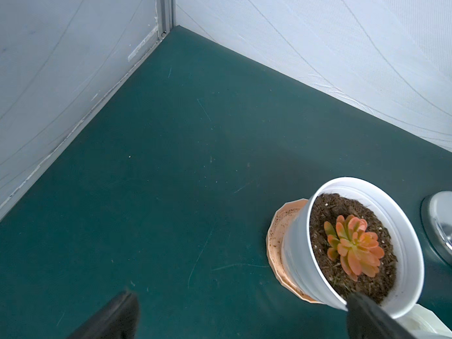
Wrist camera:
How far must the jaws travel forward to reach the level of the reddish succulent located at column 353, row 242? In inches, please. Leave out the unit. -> 4.1
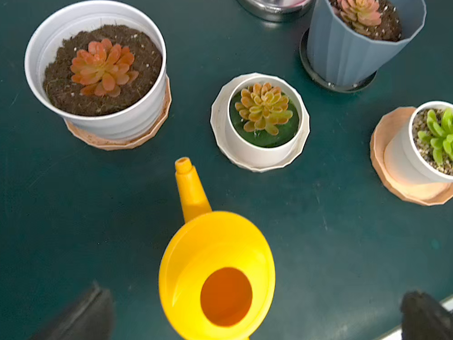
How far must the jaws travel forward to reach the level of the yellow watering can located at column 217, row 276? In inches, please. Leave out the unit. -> 4.4
